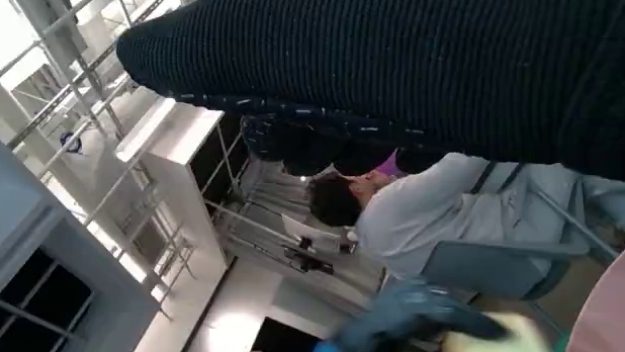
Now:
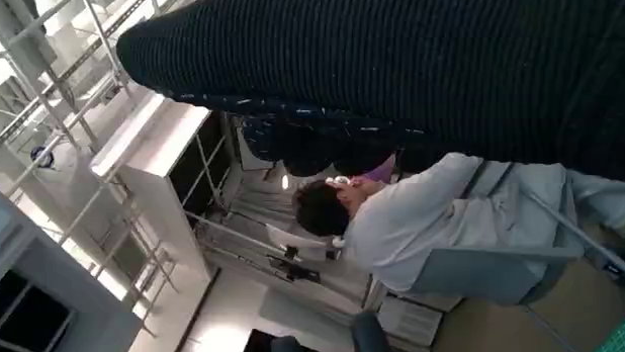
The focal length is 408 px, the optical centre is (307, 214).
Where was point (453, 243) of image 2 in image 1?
[460, 236]
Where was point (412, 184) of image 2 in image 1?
[421, 178]
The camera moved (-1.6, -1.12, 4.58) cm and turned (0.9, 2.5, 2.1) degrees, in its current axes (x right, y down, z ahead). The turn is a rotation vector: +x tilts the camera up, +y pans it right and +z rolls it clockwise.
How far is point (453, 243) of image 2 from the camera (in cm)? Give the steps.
Match in image 1: (460, 236)
Lens distortion: small
Corrected for the turn = (460, 236) rotated by (-0.9, -2.5, -2.1) degrees = (441, 237)
Shift in x = 441 - 453 = -12 px
Pixels from centre = 441 - 307 = 134 px
Depth = (focal length * move right - pixels from centre * move ahead) / shift = (408 * (-1.6) - 134 * 4.58) / (-12) = (-652.8 - 613.72) / (-12) = -1266.52 / (-12) = 105.5 cm
